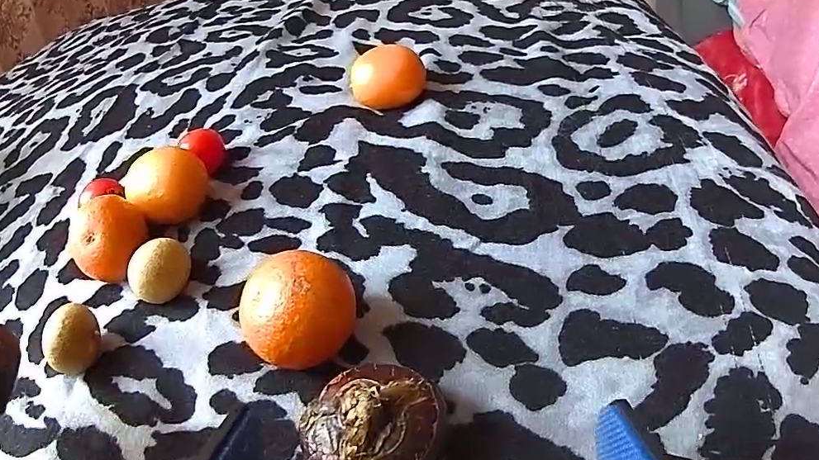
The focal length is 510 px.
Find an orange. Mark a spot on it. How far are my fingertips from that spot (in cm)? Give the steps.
Where the fingertips would meet: pixel (434, 413), depth ≈ 12.9 cm
Orange: pixel (297, 310), depth ≈ 14.8 cm
Forward = object depth − fingertip depth = 14.8 − 12.9 = 1.9 cm
Right of the fingertips ≈ -4.0 cm
Down from the fingertips ≈ -2.5 cm
Distance = √(forward² + right² + down²) = √(1.9² + (-4.0)² + (-2.5)²) = 5.1 cm
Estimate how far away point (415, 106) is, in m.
0.27
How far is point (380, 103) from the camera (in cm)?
26.8
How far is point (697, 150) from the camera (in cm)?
22.7
